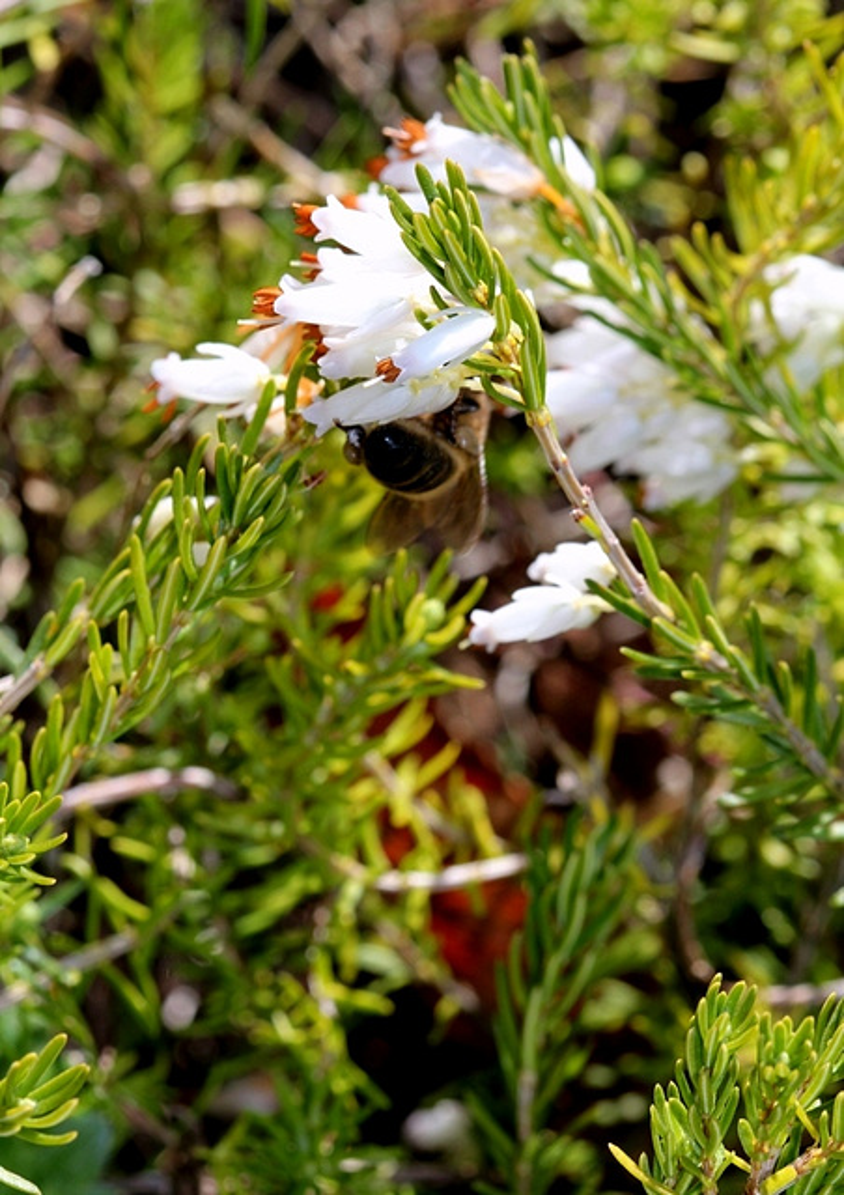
the flower cluster at (635,417) depth: 17.2cm
sensor-to-point (217,585) distance: 13.8cm
depth at the bee: 14.5cm
larger camera distance the dry stick at (592,514) or the thin brown twig at (144,787): the thin brown twig
